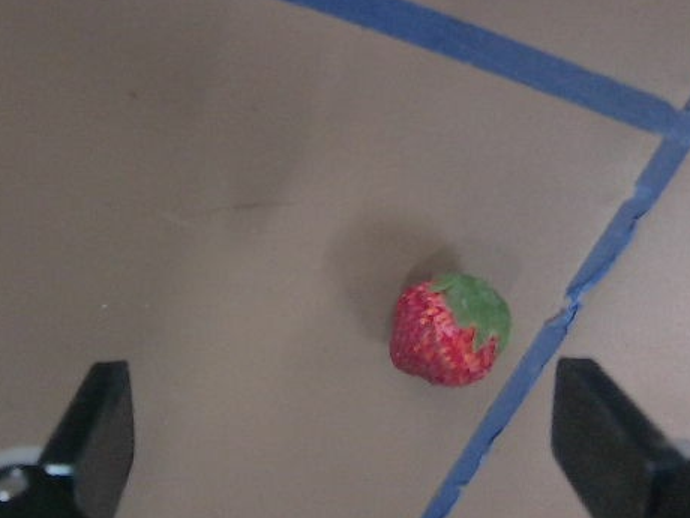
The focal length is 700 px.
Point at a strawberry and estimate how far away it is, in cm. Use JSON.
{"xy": [452, 320], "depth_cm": 19.1}
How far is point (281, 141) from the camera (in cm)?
18.8
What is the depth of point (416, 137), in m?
0.191
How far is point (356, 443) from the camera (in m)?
0.242
